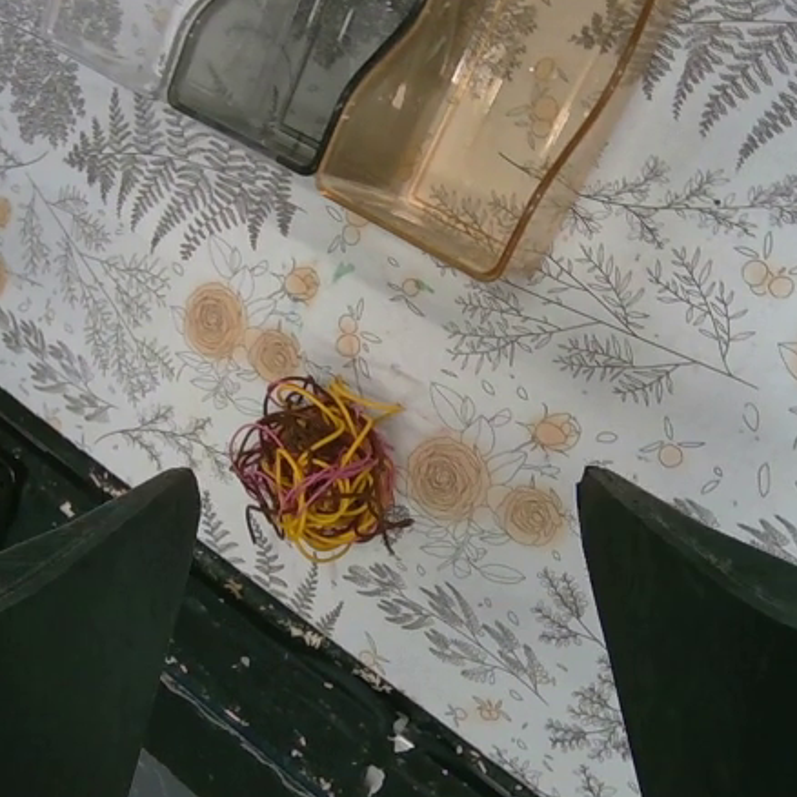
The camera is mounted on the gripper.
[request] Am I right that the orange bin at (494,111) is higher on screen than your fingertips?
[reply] Yes.
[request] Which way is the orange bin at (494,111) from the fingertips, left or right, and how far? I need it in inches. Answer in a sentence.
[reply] In the left-right direction, the orange bin at (494,111) is displaced from the claw by 1.7 inches to the right.
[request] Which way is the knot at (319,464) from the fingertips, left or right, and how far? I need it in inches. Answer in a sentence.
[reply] In the left-right direction, the knot at (319,464) is displaced from the claw by 1.2 inches to the left.
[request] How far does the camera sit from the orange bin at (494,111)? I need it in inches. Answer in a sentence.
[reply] From the look of it, the orange bin at (494,111) is 11.8 inches from the camera.
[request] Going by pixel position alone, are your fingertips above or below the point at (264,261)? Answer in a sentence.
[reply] In the 2D image, the fingertips are below the point at (264,261).
